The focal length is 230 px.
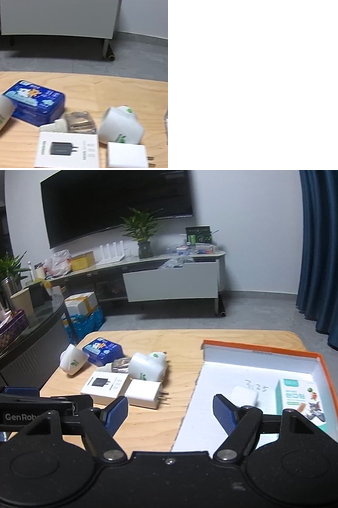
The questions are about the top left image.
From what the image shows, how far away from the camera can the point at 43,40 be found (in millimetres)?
1541

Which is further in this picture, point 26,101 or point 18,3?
point 18,3

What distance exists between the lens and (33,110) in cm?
31.2

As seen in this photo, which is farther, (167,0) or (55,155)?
(167,0)

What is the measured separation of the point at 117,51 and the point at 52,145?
1316 mm

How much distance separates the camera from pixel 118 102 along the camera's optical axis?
39.4cm

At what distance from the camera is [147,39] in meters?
1.702

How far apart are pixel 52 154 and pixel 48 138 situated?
0.026 metres

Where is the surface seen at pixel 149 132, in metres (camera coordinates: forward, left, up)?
(0.337, -0.102, -0.073)

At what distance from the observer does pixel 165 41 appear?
1701 millimetres

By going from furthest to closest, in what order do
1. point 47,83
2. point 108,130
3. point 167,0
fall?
point 167,0 > point 47,83 > point 108,130

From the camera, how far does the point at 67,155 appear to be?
0.252 m

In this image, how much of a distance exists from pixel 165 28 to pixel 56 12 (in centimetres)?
94.4

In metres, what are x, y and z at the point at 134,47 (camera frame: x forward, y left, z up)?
(1.611, -0.358, 0.271)

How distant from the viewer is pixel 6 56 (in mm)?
1310

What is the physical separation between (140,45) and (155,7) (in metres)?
0.319

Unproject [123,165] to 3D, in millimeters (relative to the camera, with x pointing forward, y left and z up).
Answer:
(249, -46, -94)

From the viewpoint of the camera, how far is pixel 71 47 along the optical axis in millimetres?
1486

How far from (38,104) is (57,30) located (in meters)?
0.899

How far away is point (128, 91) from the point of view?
428 mm

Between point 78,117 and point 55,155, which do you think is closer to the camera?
point 55,155

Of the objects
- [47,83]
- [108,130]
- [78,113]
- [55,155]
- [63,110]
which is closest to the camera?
[55,155]

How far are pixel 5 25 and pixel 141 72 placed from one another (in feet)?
2.654
